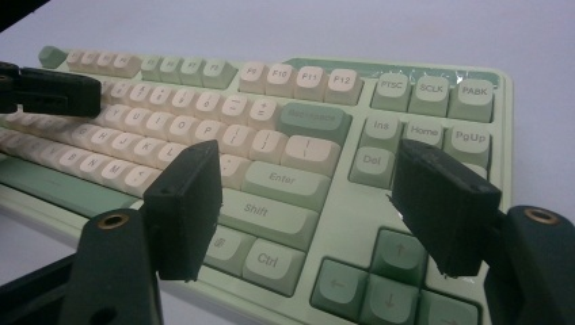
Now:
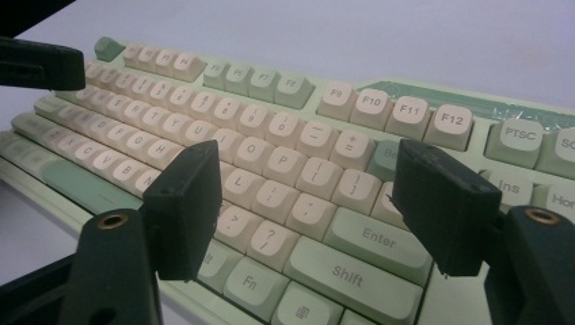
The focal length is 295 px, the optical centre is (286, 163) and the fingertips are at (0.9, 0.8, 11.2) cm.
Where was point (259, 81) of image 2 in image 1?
[189, 69]
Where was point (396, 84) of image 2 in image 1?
[304, 60]
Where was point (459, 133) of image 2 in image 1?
[347, 90]
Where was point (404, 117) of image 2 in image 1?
[305, 83]
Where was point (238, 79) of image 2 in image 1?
[170, 69]
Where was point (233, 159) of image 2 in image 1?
[167, 135]
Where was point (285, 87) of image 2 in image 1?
[210, 71]
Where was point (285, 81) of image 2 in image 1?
[210, 67]
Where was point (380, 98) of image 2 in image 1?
[286, 70]
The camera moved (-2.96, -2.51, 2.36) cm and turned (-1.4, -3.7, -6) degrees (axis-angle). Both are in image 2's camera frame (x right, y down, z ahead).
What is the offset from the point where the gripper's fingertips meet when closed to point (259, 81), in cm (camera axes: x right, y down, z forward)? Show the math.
Same point in image 1: (189, 69)
Lens distortion: small
Corrected for the turn = (189, 69) rotated by (1.4, 3.7, 6) degrees = (219, 54)
Shift in x = 219 - 259 = -40 px
Pixels from centre = 219 - 286 = -67 px
Depth = (focal length * move right - pixels from centre * move ahead) / shift = (295 * (-2.96) - (-67) * 2.36) / (-40) = (-873.2 - (-158.12)) / (-40) = -715.08 / (-40) = 17.9 cm
Right of the camera = (x - centre x) * depth / focal length = (259 - 286) * 17.9 / 295 = -1.6 cm
Down from the camera = (y - centre y) * depth / focal length = (81 - 163) * 17.9 / 295 = -5.0 cm
From the fingertips = (right, down, depth) - fingertips = (-1.6, -5.0, 17.9) - (0.9, 0.8, 11.2) = (-2.5, -5.8, 6.7) cm
Between the fingers? no
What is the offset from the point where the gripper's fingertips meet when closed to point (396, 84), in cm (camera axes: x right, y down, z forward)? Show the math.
Same point in image 1: (304, 60)
Lens distortion: small
Corrected for the turn = (304, 60) rotated by (1.4, 3.7, 6) degrees = (335, 55)
Shift in x = 335 - 396 = -61 px
Pixels from centre = 335 - 286 = 49 px
Depth = (focal length * move right - pixels from centre * move ahead) / shift = (295 * (-2.96) - 49 * 2.36) / (-61) = (-873.2 - 115.64) / (-61) = -988.84 / (-61) = 16.2 cm
Right of the camera = (x - centre x) * depth / focal length = (396 - 286) * 16.2 / 295 = 6.0 cm
Down from the camera = (y - centre y) * depth / focal length = (84 - 163) * 16.2 / 295 = -4.3 cm
From the fingertips = (right, down, depth) - fingertips = (6.0, -4.3, 16.2) - (0.9, 0.8, 11.2) = (5.1, -5.1, 5.0) cm
Between the fingers? no
